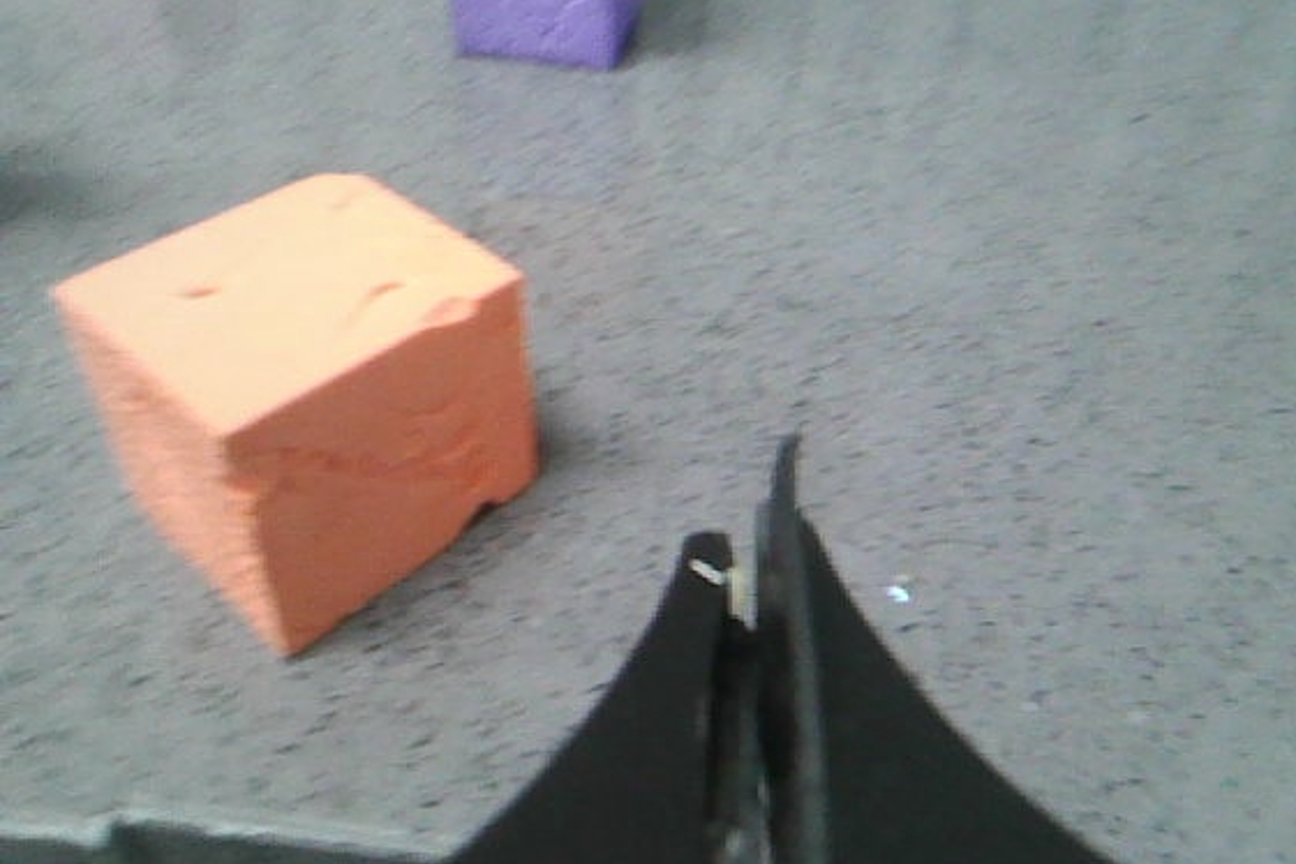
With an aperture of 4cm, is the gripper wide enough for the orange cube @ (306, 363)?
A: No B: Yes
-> A: No
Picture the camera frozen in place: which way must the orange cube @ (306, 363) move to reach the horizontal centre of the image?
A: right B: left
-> A: right
